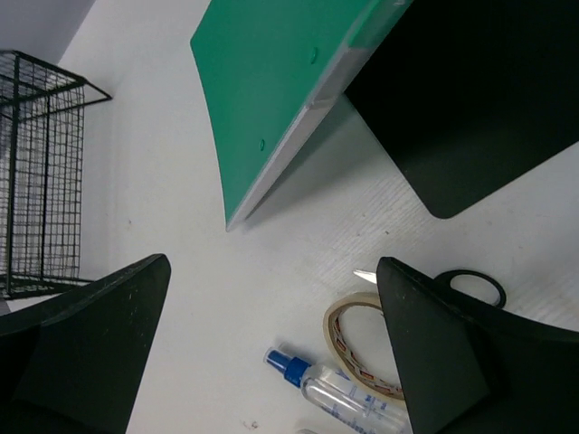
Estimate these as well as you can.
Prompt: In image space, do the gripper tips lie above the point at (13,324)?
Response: yes

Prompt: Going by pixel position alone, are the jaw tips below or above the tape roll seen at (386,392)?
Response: above

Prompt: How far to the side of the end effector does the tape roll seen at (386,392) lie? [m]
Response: 0.087 metres right

